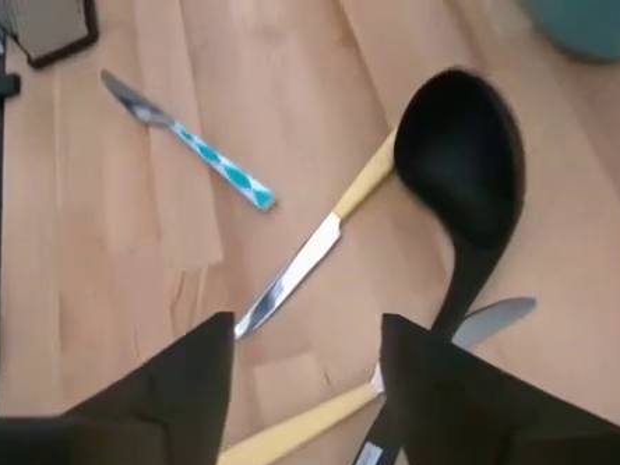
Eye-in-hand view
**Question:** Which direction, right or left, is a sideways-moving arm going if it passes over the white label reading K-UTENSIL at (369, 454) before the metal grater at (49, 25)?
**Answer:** left

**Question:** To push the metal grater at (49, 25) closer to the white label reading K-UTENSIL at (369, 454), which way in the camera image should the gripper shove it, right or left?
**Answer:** right

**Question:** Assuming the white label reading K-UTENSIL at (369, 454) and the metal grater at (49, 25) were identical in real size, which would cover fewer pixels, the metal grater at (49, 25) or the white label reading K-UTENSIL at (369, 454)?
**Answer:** the metal grater

